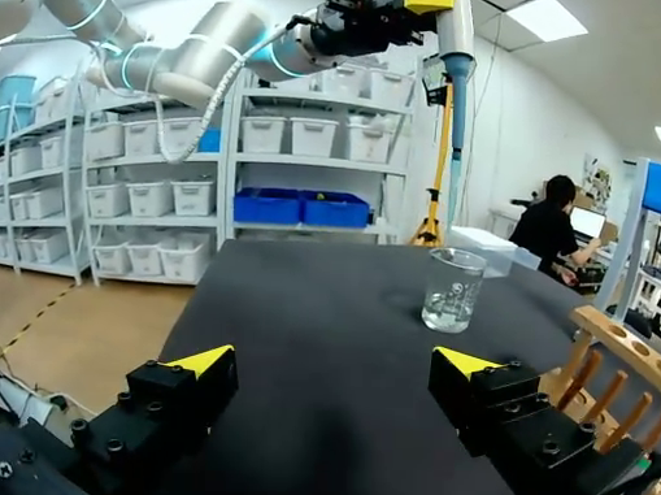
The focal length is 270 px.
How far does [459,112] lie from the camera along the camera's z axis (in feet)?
0.59

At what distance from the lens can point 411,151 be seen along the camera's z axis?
1689 millimetres

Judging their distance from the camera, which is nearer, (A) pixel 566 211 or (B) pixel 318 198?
(A) pixel 566 211

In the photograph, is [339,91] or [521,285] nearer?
[521,285]

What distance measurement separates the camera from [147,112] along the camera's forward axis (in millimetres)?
1680

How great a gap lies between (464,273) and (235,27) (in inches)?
17.25

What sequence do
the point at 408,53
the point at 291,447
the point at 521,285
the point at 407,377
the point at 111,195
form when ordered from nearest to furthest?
the point at 291,447
the point at 407,377
the point at 521,285
the point at 111,195
the point at 408,53

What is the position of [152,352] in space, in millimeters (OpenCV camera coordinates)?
(-921, 534, 1120)

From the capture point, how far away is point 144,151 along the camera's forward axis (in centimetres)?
143.4

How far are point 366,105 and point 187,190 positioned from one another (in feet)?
4.15

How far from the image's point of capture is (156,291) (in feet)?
5.58

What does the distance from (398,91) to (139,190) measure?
1.83 meters

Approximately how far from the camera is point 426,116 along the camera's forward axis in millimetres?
2094

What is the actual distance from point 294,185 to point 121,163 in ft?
4.52

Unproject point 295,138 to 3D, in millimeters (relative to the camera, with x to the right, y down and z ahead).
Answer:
(-216, -669, 1581)

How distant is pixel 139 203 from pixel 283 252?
1.60 m

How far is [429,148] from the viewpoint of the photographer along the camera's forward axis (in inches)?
86.73

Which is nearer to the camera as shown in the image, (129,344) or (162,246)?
(129,344)

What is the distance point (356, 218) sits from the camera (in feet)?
5.60

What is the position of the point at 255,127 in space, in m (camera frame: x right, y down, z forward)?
(-0.465, -0.737, 1.535)

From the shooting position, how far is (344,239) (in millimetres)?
2207

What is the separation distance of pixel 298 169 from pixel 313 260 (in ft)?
6.03

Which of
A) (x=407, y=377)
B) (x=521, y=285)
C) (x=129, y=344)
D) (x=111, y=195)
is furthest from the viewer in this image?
(x=111, y=195)
